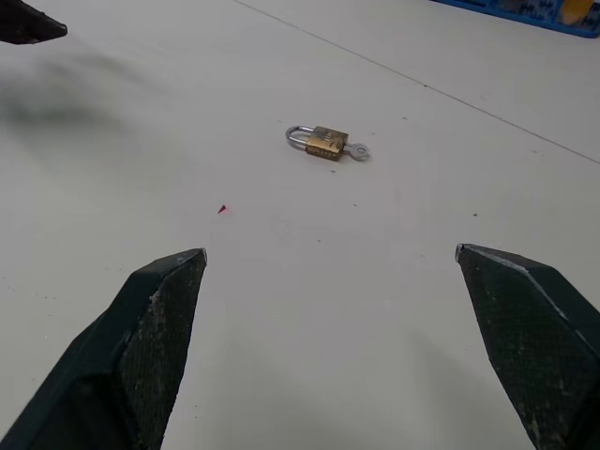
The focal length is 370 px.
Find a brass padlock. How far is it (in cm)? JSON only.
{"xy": [325, 142], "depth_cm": 23.4}
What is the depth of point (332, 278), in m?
0.171
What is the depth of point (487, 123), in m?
0.279
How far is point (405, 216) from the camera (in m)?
0.205
